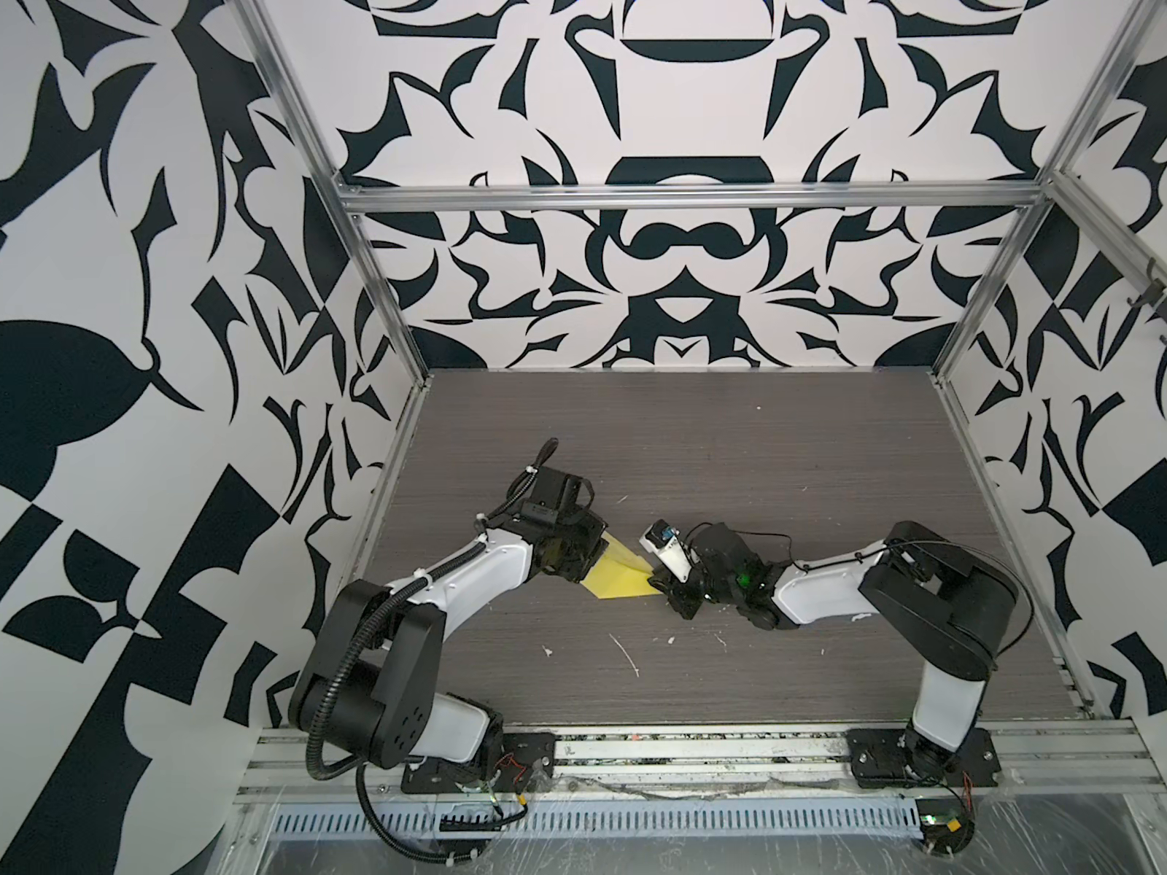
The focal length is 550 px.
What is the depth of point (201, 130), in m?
0.693
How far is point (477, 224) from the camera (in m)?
1.013
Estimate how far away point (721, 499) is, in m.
1.031
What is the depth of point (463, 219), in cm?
100.7
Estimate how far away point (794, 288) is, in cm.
114.2
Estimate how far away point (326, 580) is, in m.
0.947
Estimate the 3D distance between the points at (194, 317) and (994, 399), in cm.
131.3
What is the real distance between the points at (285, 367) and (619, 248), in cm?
59.6
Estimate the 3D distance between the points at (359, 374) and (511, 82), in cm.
59.3
